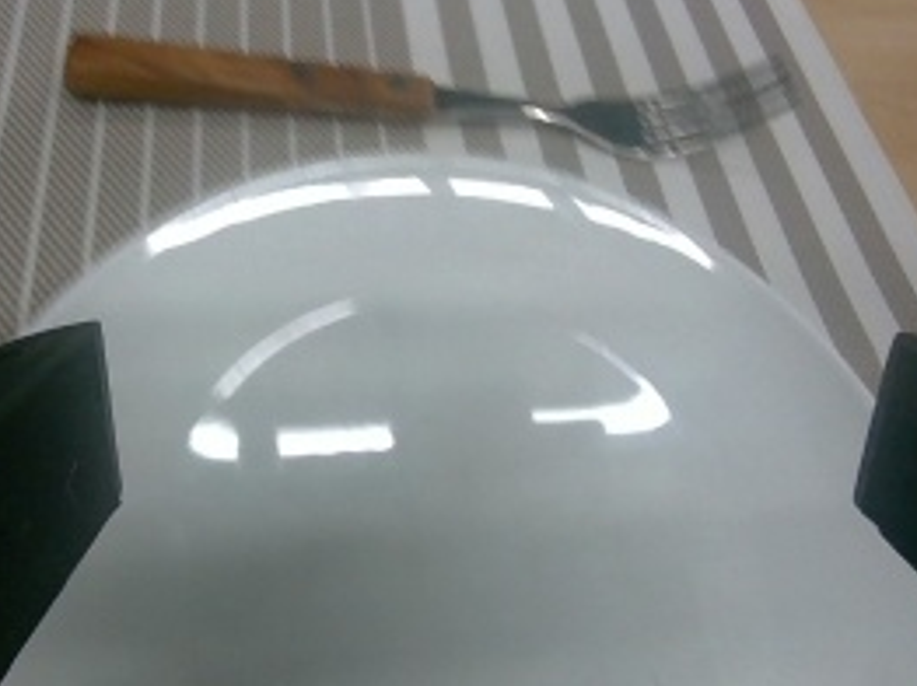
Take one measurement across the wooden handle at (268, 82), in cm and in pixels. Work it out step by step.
Actual size ≈ 9.8 cm
Edge pixels: (66, 63), (432, 99)
Size in the image = √((432 - 66)² + (99 - 63)²) = 368 px
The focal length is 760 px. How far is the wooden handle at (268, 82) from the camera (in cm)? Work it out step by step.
Depth = focal length × actual size / size in the image = 760 × 9.8 / 368 = 20.2 cm
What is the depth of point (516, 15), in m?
0.251
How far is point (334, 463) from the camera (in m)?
0.165
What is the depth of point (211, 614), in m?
0.146
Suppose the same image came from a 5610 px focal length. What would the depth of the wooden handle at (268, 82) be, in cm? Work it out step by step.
Depth = focal length × actual size / size in the image = 5610 × 9.8 / 368 = 149.4 cm
